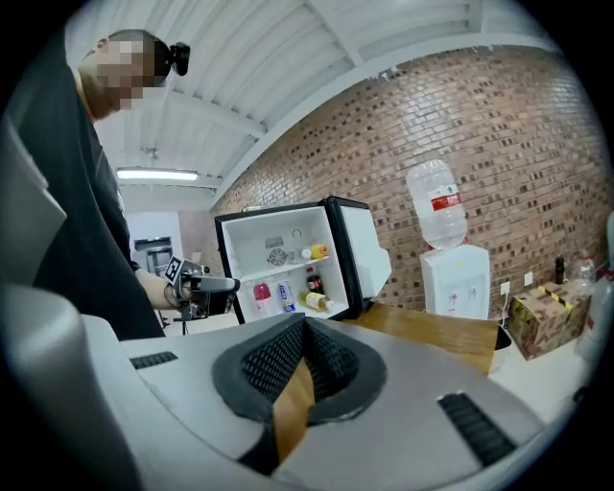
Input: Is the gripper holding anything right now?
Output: No object looks held in the gripper; there's just a brown surface visible through the gap in its dark padded opening.
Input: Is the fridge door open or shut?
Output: Wide open
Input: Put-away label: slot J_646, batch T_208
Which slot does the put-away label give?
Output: J_646
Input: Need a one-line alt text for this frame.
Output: Fisheye wrist view of a person in a dark top beside a small fridge of drinks, with a brick wall behind.
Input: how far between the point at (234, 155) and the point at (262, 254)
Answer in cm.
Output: It comes to 261.5 cm.
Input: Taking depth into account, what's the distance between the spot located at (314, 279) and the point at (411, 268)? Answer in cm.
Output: About 83.7 cm.
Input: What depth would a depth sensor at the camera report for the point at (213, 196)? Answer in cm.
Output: That's 321.0 cm.
